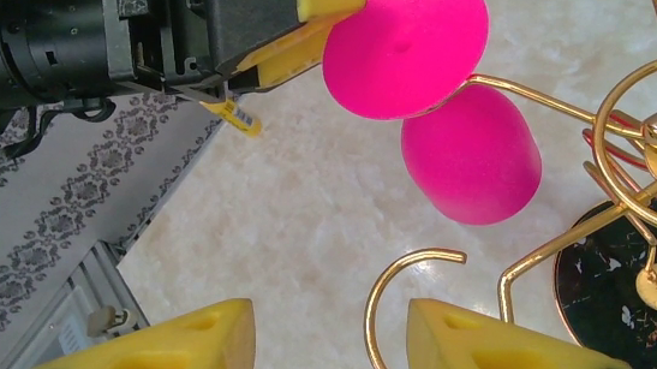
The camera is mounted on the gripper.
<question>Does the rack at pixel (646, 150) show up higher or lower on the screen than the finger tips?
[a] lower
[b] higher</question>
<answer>[b]</answer>
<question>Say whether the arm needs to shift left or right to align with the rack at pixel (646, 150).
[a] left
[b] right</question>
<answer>[b]</answer>
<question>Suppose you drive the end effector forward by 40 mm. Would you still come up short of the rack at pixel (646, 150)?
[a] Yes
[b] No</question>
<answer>[a]</answer>
